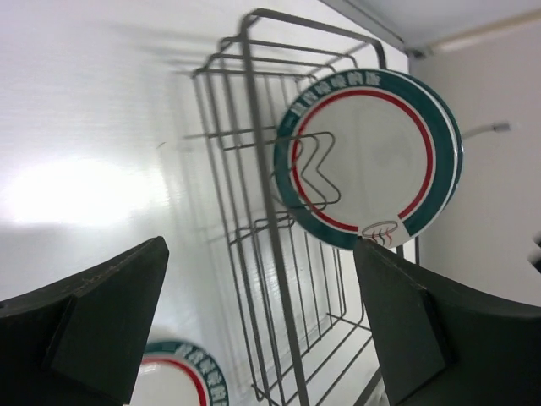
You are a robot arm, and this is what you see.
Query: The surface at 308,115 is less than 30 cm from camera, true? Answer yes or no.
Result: no
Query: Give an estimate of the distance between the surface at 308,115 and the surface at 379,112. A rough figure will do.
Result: 8 cm
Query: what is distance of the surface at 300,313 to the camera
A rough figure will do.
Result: 46 cm
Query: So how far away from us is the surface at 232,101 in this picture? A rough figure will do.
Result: 36 cm
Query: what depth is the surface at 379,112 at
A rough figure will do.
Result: 35 cm
